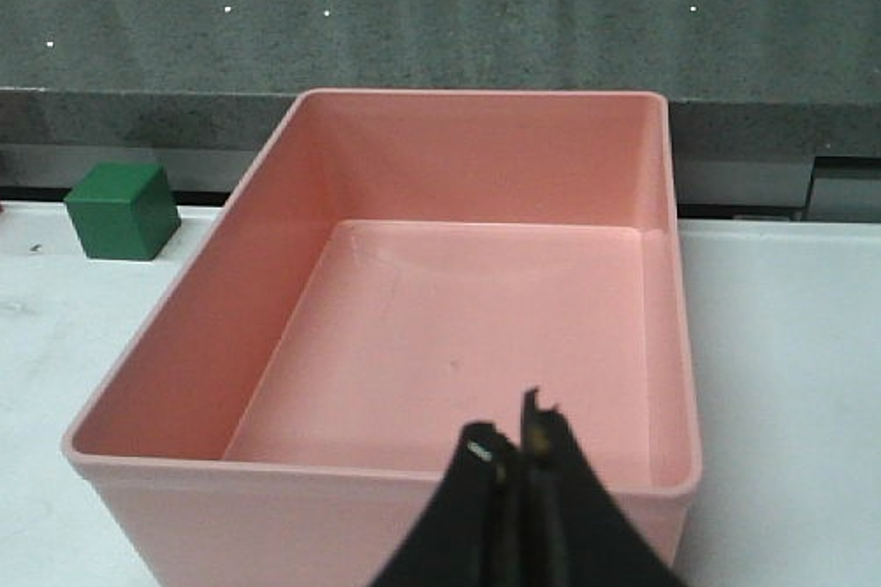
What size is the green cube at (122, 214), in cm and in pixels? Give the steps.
True size ~ 6.6 cm
Edges: (122, 164), (122, 259)
Size in the image = 259 - 164 = 95 px
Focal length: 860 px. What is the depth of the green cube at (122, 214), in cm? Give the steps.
Depth = focal length * true size / size in the image = 860 * 6.6 / 95 = 59.7 cm
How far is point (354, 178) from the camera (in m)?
0.60
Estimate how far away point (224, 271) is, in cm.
45.1
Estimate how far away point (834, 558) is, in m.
0.40
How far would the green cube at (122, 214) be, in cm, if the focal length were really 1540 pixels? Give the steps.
Depth = focal length * true size / size in the image = 1540 * 6.6 / 95 = 107.0 cm
